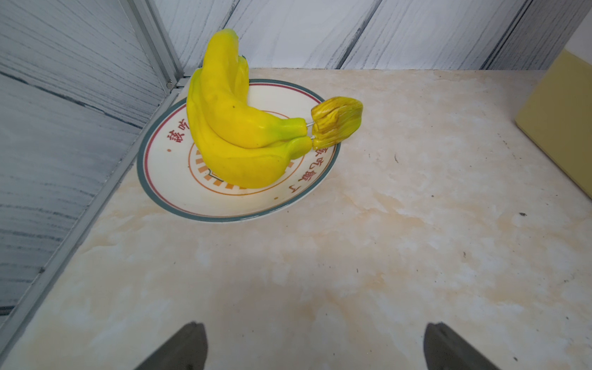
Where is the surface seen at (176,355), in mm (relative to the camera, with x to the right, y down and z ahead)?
(-40, 54, 80)

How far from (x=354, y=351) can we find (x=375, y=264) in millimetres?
58

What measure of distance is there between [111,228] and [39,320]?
0.226ft

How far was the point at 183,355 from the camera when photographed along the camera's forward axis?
0.272ft

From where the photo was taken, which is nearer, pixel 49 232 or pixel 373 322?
pixel 373 322

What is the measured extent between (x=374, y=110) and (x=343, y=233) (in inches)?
6.73

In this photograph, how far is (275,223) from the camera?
20.4 centimetres

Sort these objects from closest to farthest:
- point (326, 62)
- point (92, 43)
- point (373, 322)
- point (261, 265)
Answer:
1. point (373, 322)
2. point (261, 265)
3. point (92, 43)
4. point (326, 62)

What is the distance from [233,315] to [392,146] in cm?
21.4

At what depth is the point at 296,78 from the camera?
35.9 centimetres

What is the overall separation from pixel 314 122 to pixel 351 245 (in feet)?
0.32

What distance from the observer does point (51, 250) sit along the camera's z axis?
0.25 meters

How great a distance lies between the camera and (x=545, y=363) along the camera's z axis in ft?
0.44

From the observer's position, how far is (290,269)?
179mm

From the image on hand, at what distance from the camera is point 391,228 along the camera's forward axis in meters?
0.20

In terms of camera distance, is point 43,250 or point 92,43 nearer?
point 43,250

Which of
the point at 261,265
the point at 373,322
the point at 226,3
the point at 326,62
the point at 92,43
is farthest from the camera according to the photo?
the point at 326,62

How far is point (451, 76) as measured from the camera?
1.104ft

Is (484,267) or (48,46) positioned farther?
(48,46)

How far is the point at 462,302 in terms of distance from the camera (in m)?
0.16

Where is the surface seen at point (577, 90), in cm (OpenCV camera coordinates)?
(25.3, -8.0, 20.4)

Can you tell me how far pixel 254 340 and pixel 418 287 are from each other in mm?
120

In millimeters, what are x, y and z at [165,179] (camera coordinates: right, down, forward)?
(-117, -4, 220)
